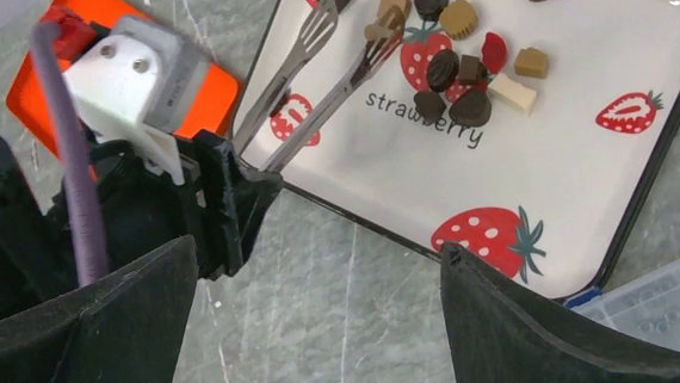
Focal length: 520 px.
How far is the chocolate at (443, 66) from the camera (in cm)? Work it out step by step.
Actual span ≈ 3.4 cm
Endpoints: (432, 89), (451, 52)
Apparent span = √((451 - 432)² + (89 - 52)²) = 42 px
Depth = focal length × actual span / apparent span = 520 × 3.4 / 42 = 42.1 cm
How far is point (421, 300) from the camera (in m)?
0.433
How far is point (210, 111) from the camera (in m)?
0.541
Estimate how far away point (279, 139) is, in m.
0.505
